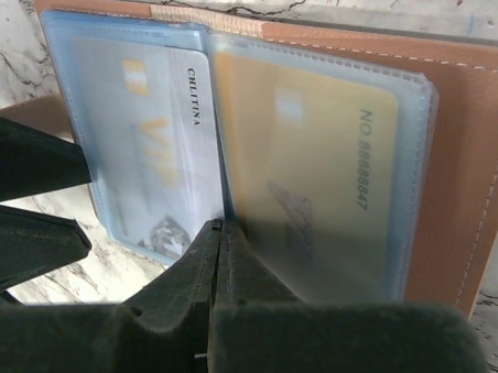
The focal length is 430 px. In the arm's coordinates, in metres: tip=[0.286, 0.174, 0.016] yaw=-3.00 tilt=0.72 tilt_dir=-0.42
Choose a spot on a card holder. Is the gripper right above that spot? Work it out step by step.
Card holder: pixel (482, 158)
Going straight down, the gripper lands at: (234, 222)
Error right in the picture ≈ 0.071 m
Error up in the picture ≈ 0.049 m
Picture right, in the arm's axes = (cos(yaw), sin(yaw)) = (cos(-3.00), sin(-3.00)) = (-0.990, -0.141)
Picture up, in the arm's axes = (-sin(yaw), cos(yaw)) = (0.141, -0.990)
Move = error right * picture right + error up * picture up = 0.071 * (-0.990, -0.141) + 0.049 * (0.141, -0.990) = (-0.063, -0.059) m
Goal = tip + move = (0.286, 0.174) + (-0.063, -0.059) = (0.223, 0.115) m
Distance to move = sqrt((-0.063)^2 + (-0.059)^2) = 0.086 m
Lined up (within 0.02 m)? 0.086 >= 0.02, so no
